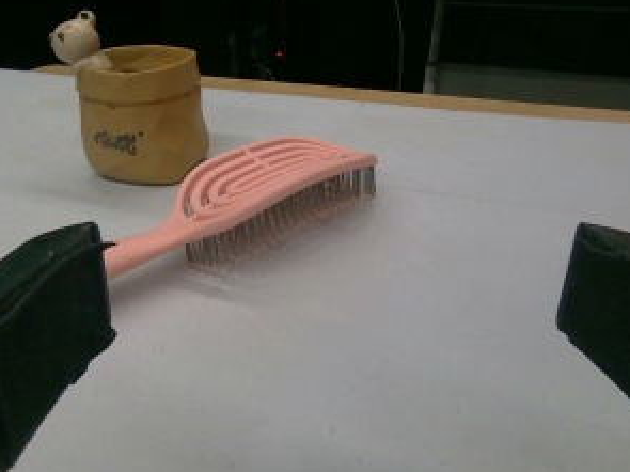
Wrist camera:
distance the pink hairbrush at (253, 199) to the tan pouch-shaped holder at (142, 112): 11 cm
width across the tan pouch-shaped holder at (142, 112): 8 cm
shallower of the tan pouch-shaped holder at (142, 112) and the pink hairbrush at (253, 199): the pink hairbrush
